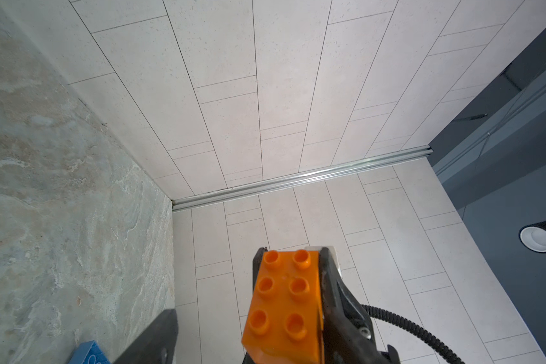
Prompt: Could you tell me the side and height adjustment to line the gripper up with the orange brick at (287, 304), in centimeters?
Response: right: 1.4; up: 1.4

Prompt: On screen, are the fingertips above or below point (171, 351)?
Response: above

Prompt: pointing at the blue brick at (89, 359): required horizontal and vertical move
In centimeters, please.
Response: left: 20.1; down: 20.6

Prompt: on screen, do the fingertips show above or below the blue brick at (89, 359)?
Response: above

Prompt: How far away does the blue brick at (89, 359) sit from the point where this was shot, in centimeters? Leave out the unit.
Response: 26.8

